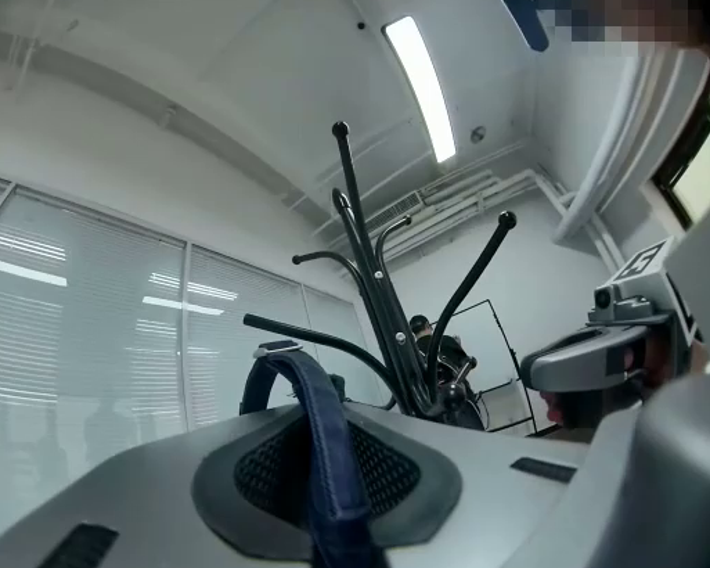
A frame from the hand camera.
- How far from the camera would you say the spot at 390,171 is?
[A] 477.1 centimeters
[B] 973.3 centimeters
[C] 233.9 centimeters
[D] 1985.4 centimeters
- C
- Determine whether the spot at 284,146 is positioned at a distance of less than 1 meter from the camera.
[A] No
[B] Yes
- A
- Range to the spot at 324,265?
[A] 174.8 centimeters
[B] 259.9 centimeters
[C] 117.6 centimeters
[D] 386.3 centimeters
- B
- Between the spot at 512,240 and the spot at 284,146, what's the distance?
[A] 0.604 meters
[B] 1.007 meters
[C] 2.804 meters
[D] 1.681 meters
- C
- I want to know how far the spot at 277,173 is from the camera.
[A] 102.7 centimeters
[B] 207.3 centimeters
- B
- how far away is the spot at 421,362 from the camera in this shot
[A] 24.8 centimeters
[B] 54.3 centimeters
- A
